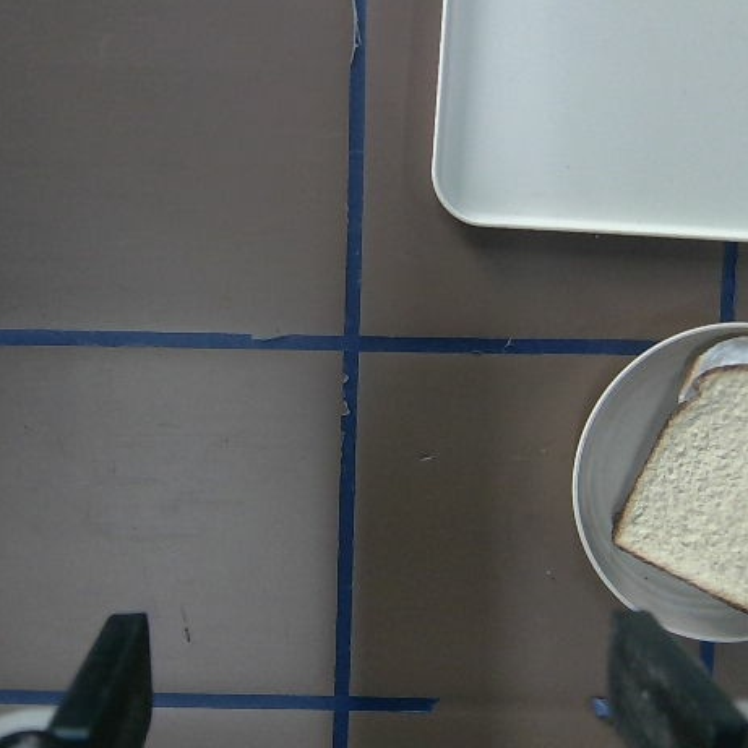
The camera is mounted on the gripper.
### In the camera's view, which direction should the gripper travel to reach the bread at [726, 508], right or left?
right

### The bread at [726, 508] would linger in the frame longest under a pan in which direction, right or left?
right

### Suppose the plate at [636, 406] gets flicked horizontally so it leaves the picture as soon as possible. Does it go left or right?
right

